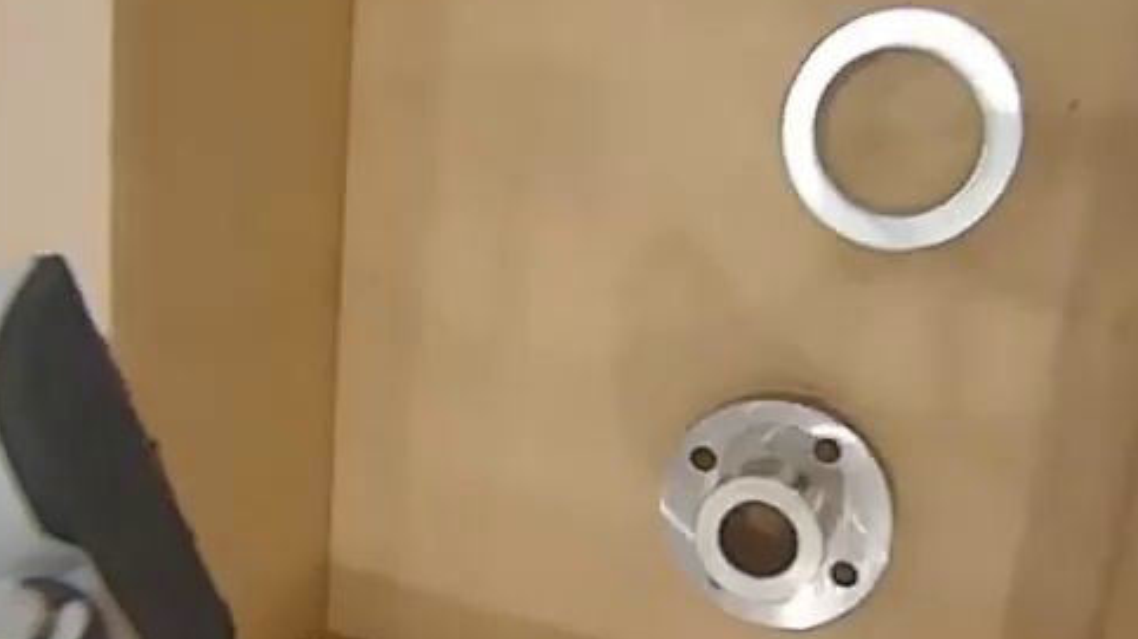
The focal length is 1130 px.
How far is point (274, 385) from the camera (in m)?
0.291
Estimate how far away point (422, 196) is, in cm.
29.0
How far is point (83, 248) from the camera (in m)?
0.257
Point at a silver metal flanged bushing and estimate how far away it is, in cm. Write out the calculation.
Pixel: (773, 491)
Edges: (695, 427), (865, 597)
Size in the image = √((865 - 695)² + (597 - 427)²) = 240 px
True size ≈ 5.6 cm
Depth = focal length · true size / size in the image = 1130 · 5.6 / 240 = 26.4 cm
